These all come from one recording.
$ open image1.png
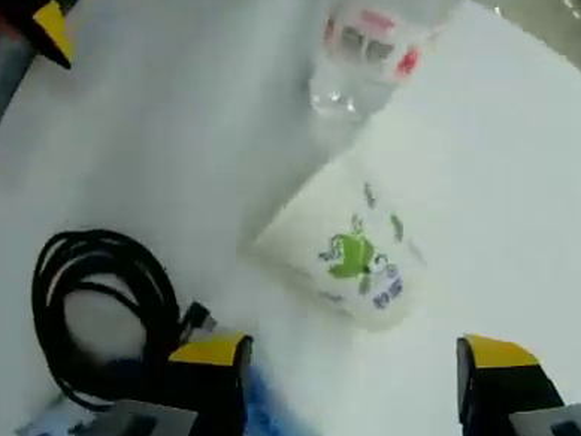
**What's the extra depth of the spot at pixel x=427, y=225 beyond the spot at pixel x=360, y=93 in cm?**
4.0

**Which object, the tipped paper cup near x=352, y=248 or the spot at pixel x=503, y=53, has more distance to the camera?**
spot at pixel x=503, y=53

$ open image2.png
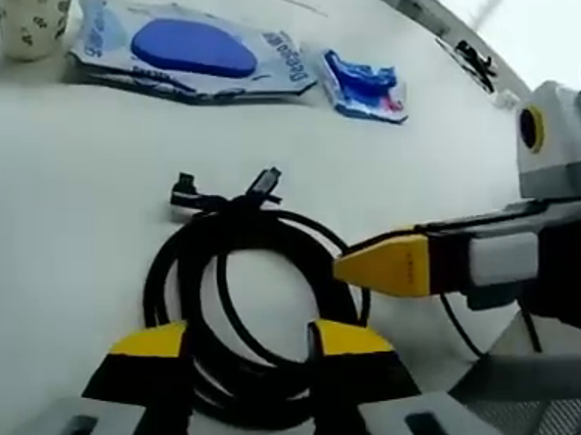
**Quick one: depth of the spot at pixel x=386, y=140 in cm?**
32.9

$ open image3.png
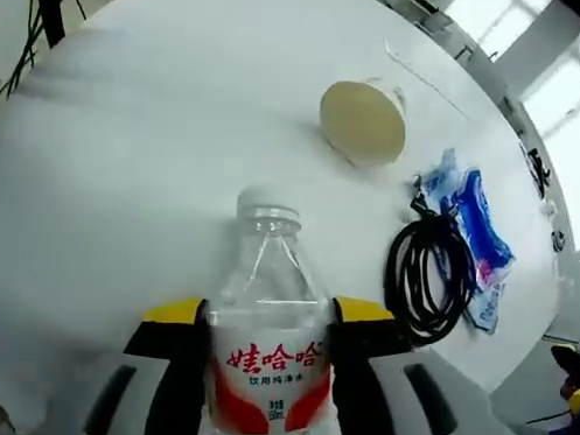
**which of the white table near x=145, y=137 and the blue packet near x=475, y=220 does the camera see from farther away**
blue packet

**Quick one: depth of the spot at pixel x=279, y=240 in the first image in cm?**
13.9

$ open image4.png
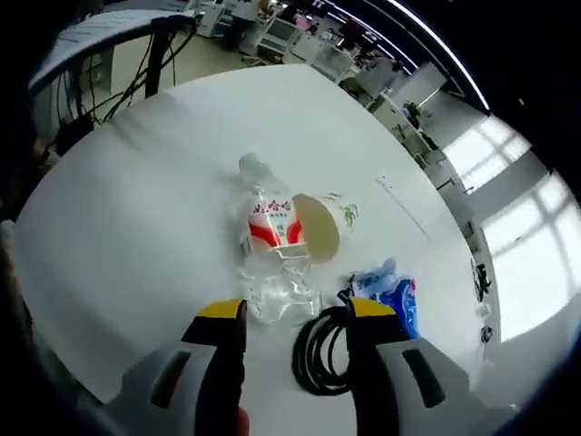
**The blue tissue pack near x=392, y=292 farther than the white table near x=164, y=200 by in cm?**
7.4

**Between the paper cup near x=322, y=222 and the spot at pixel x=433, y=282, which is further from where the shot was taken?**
spot at pixel x=433, y=282

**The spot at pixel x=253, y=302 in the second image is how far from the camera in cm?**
15.9

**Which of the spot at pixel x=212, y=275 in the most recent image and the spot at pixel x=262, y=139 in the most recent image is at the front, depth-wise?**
spot at pixel x=212, y=275 in the most recent image

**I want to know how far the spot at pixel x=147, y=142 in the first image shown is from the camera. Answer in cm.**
20.0

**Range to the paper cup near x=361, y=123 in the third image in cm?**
17.2

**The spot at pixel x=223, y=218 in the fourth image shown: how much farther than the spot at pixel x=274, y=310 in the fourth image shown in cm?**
3.4

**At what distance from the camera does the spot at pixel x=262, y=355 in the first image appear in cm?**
17.9

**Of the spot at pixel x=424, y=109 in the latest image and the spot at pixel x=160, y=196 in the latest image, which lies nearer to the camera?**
spot at pixel x=160, y=196 in the latest image

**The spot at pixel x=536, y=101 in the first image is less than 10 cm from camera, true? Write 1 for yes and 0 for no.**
0

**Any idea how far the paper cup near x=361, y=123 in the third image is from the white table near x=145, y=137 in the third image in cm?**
15.9

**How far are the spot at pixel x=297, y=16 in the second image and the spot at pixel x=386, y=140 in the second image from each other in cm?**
26.9

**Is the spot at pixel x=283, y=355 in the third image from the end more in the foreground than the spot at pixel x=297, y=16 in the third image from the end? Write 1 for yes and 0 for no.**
1

